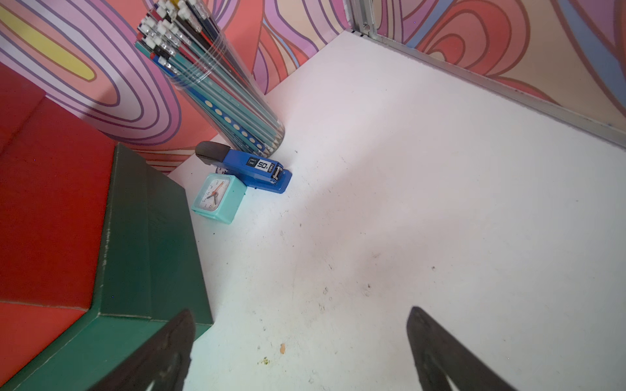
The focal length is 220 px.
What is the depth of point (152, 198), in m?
0.29
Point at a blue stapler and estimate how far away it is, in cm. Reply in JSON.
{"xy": [261, 173], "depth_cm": 27.9}
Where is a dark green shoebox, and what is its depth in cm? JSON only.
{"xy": [148, 274], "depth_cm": 21.5}
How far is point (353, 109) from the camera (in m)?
0.32
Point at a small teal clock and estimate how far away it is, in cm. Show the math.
Location: (218, 200)
Edge pixels: (210, 217), (229, 175)
Apparent span = √((229 - 210)² + (217 - 175)²) = 46 px
True span ≈ 6.2 cm
Depth = focal length · true span / apparent span = 220 · 6.2 / 46 = 29.7 cm
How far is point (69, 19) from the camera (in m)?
0.31
